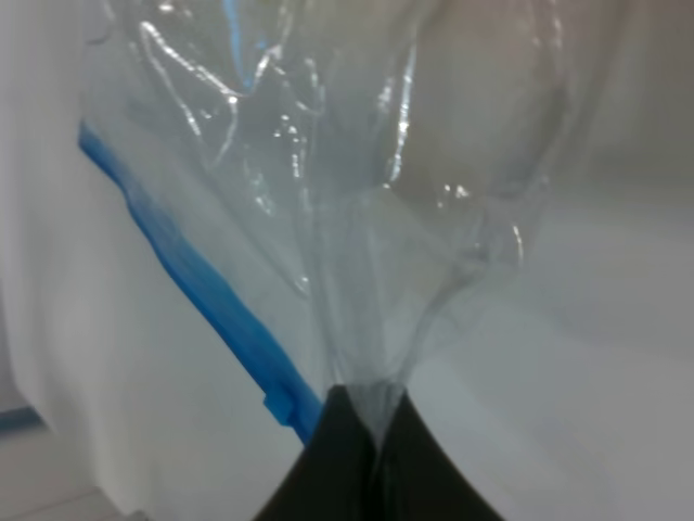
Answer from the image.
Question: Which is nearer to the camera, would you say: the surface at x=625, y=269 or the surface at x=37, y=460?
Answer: the surface at x=625, y=269

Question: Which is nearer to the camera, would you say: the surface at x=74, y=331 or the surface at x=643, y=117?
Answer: the surface at x=643, y=117

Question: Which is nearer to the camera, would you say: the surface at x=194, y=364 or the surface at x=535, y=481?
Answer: the surface at x=535, y=481

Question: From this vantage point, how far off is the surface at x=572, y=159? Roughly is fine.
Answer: 162 mm

